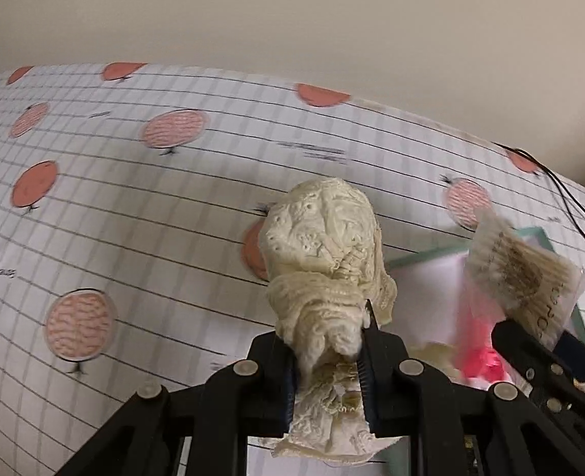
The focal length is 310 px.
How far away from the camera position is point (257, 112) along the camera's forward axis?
0.324m

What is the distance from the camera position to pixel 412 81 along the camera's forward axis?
363 mm

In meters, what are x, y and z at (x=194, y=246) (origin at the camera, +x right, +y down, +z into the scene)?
(-0.079, 0.007, 0.243)

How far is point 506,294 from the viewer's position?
0.128 meters

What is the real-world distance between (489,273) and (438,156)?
0.226 meters

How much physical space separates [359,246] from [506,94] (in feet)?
1.305

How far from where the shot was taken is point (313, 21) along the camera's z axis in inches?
12.77

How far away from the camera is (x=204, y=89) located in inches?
13.29

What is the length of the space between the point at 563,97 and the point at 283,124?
1.341 feet

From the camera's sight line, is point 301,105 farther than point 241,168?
Yes

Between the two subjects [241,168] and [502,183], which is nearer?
[241,168]

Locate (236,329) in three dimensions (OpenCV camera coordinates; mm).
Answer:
(-41, 65, 216)

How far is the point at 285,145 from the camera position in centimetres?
30.3

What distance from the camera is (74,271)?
221 millimetres

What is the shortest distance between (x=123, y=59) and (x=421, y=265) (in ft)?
1.655

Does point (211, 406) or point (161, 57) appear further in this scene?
point (161, 57)

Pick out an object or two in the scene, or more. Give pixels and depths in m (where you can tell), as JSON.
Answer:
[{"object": "gridded fruit-print tablecloth", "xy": [120, 195], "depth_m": 0.260}, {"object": "box", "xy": [427, 271], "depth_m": 0.244}, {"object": "swab bag", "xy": [519, 276], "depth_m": 0.130}, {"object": "cream lace scrunchie", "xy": [324, 255]}]

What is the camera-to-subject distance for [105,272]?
22.5 cm
